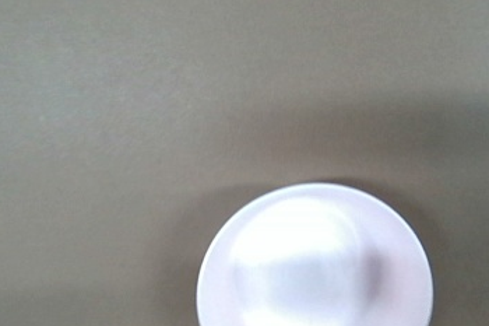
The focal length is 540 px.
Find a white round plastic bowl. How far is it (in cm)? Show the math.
Position in the image: (316, 284)
Endpoints: (197, 296), (432, 296)
Apparent span = 432 - 197 = 235 px
Physical span ≈ 12.0 cm
Distance from the camera = focal length × physical span / apparent span = 540 × 12.0 / 235 = 27.6 cm
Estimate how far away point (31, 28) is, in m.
0.28
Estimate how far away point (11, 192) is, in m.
0.29
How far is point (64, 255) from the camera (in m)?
0.30
